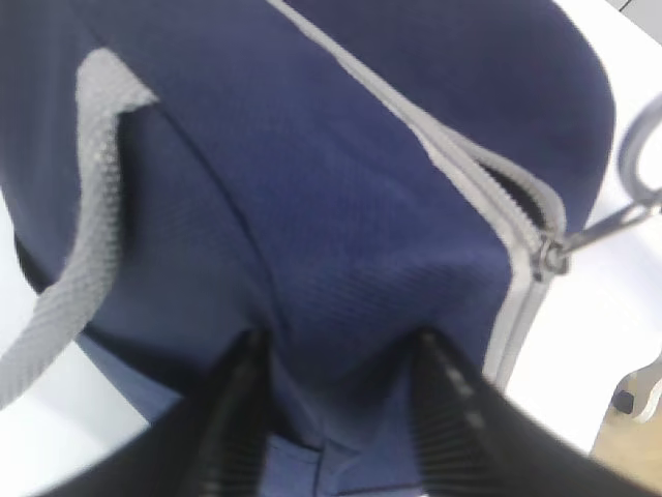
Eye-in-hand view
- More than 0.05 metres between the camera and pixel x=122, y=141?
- Yes
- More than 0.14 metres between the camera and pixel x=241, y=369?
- No
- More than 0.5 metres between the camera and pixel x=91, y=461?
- No
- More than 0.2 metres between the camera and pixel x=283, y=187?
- No
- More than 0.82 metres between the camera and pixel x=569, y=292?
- No
